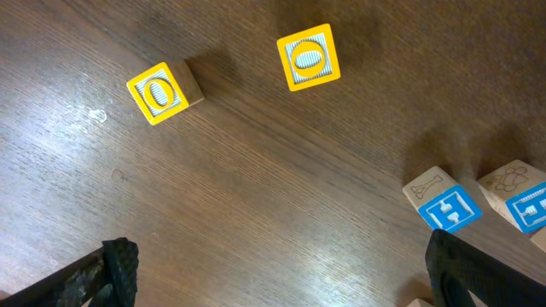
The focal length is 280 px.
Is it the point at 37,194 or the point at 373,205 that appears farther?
the point at 37,194

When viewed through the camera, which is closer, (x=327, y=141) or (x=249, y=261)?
(x=327, y=141)

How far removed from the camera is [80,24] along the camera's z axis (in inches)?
7.49

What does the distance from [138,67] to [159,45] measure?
23 millimetres

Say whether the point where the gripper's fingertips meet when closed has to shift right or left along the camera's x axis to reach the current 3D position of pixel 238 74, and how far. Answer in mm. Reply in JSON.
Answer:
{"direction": "left", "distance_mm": 23}

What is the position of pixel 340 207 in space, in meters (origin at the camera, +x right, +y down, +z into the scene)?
(0.054, 0.043, 0.220)

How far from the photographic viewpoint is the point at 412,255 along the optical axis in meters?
0.228

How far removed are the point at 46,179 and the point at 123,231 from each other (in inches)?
3.09

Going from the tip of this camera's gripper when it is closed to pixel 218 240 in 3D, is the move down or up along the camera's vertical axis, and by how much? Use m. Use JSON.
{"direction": "down", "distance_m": 0.043}

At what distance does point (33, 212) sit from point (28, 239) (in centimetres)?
3.4

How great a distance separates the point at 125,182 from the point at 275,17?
0.176 metres

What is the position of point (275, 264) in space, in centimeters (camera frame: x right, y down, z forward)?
(0.2, 9.8, 24.6)

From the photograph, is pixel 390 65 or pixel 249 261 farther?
pixel 249 261

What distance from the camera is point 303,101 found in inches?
7.64

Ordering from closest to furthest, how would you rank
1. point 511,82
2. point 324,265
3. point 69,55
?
1. point 511,82
2. point 69,55
3. point 324,265

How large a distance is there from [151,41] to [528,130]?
0.865ft

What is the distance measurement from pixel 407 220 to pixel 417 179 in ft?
0.122

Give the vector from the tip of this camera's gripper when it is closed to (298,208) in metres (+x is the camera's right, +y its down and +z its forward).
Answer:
(0.021, 0.010, 0.128)

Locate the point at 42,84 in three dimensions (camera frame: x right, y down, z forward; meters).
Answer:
(-0.176, -0.053, 0.208)

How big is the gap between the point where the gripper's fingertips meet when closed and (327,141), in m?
0.122

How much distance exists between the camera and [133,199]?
236 mm

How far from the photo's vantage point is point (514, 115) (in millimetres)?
183

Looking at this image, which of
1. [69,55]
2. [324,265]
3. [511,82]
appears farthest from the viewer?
[324,265]

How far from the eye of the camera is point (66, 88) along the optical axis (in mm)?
207

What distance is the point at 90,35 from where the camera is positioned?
192mm

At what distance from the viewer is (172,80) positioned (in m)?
0.167

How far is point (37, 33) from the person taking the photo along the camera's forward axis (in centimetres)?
19.6
